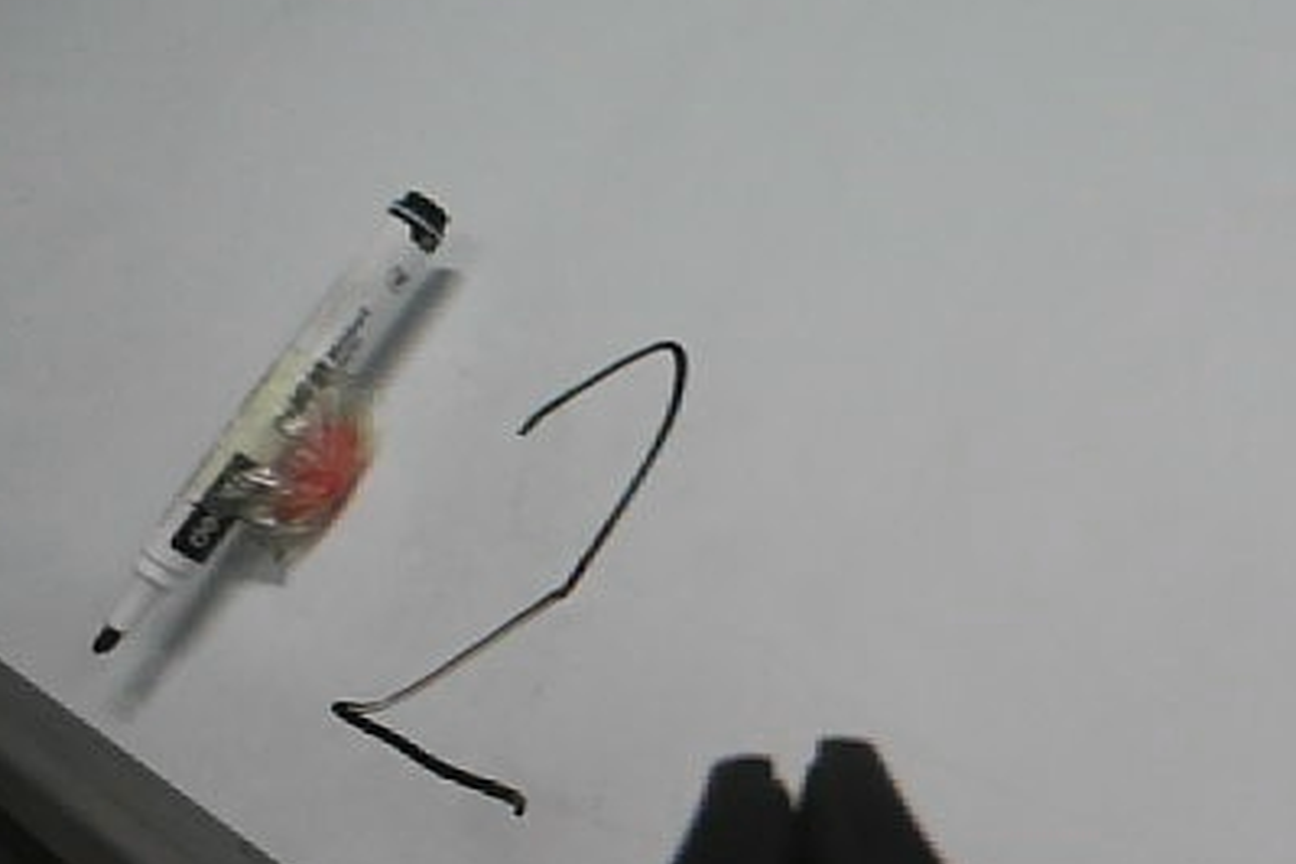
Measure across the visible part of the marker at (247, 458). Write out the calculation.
Actual size ≈ 13.7 cm
Edges: (102, 652), (436, 208)
Size in pixels = √((436 - 102)² + (652 - 208)²) = 556 px
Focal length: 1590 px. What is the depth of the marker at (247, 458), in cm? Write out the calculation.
Distance from the camera = focal length · actual size / size in pixels = 1590 · 13.7 / 556 = 39.2 cm
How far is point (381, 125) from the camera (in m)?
0.477
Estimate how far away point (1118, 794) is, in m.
0.272
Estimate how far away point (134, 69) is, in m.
0.569
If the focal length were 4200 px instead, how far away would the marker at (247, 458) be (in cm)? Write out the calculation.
Distance from the camera = focal length · actual size / size in pixels = 4200 · 13.7 / 556 = 103.5 cm
